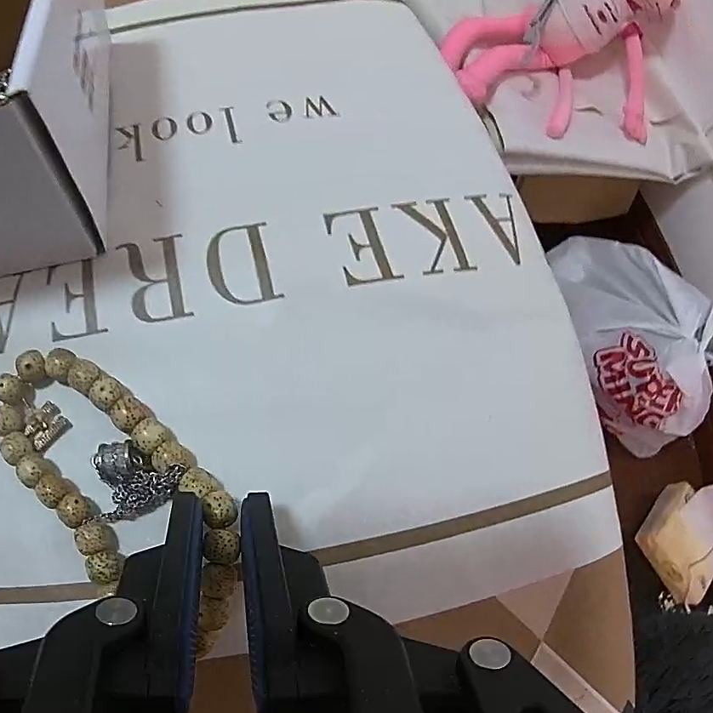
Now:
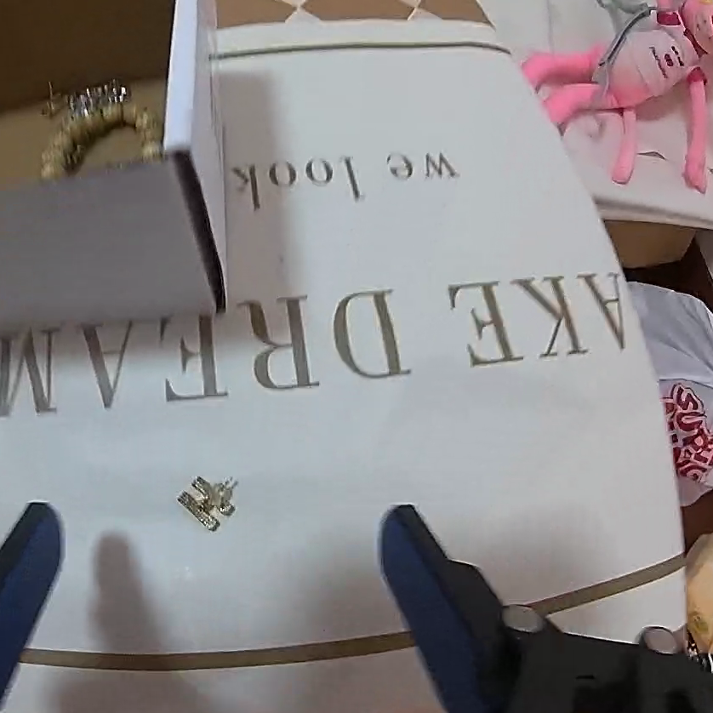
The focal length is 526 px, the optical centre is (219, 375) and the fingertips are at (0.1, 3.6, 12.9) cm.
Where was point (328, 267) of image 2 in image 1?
[204, 206]
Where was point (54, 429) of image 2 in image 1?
out of view
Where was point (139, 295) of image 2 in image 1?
[22, 244]
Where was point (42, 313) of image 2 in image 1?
out of view
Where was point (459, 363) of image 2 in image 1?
[334, 285]
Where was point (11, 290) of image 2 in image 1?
out of view
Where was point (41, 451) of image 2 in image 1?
out of view
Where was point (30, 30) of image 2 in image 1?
out of view
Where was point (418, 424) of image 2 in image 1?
[292, 343]
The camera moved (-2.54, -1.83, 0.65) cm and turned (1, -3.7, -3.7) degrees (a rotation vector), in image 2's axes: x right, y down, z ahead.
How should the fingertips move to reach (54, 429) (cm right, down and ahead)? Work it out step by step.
Match in image 1: out of view, so can't triangulate
Estimated depth ≈ 15.4 cm
Right of the camera ≈ -5.0 cm
Down from the camera ≈ 1.6 cm
Offset = (right, down, depth) − fingertips = (-5.0, 1.6, 15.4) − (0.1, 3.6, 12.9) = (-5.1, -2.0, 2.5) cm
Would closing now pinch that exact spot? no
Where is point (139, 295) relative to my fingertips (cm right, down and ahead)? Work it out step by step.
Match in image 1: (22, 244)
Lens distortion: too large to triangulate
Estimated depth ≈ 14.7 cm
Right of the camera = (x − centre x) × depth ÷ focal length = (139 − 219) × 14.7 ÷ 526 = -2.2 cm
Down from the camera = (y − centre y) × depth ÷ focal length = (295 − 375) × 14.7 ÷ 526 = -2.2 cm
Offset = (right, down, depth) − fingertips = (-2.2, -2.2, 14.7) − (0.1, 3.6, 12.9) = (-2.3, -5.8, 1.8) cm
Would closing now pinch that exact spot? no
